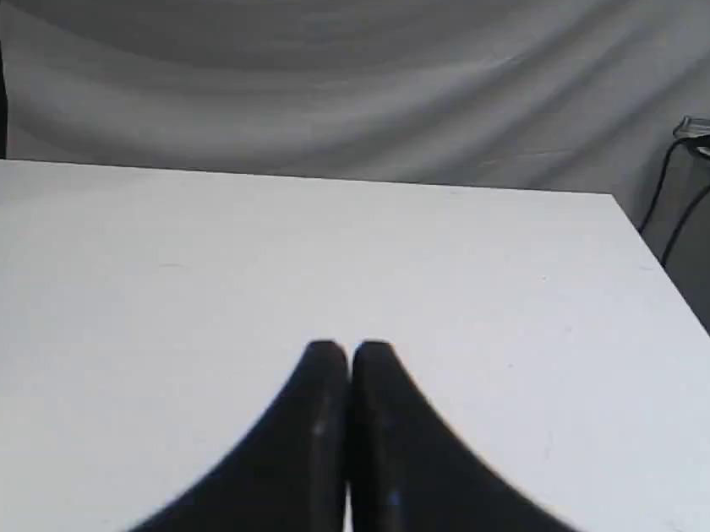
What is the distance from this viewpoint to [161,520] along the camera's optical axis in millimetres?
69

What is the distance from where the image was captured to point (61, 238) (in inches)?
22.93

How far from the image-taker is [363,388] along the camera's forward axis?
9.9cm

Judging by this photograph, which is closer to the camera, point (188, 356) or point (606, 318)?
point (188, 356)

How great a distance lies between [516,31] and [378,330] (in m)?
0.792

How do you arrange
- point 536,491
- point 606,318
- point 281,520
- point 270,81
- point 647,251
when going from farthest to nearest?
point 270,81 → point 647,251 → point 606,318 → point 536,491 → point 281,520

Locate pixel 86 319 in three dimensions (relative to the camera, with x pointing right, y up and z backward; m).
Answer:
(-0.171, -0.034, -0.496)

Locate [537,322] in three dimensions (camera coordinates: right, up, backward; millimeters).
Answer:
(124, -38, -528)

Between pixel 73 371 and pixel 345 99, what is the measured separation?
82.7 cm

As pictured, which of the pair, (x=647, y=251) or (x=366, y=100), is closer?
(x=647, y=251)

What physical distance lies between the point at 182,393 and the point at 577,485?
0.714ft

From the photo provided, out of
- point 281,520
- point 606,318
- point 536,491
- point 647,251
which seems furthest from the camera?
point 647,251

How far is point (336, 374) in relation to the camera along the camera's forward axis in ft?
0.340

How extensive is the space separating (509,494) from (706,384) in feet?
1.497

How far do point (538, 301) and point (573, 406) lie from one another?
0.108 meters

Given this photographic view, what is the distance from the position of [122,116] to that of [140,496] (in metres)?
0.980

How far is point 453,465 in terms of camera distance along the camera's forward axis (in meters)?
0.081

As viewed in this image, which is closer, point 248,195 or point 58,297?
point 58,297

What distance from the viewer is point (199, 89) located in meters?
1.203

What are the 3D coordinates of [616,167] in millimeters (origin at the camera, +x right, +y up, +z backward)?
(453, 171, -1334)

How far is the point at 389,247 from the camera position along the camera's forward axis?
1.981ft

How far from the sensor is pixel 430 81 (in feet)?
3.888

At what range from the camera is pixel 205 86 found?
119.7cm
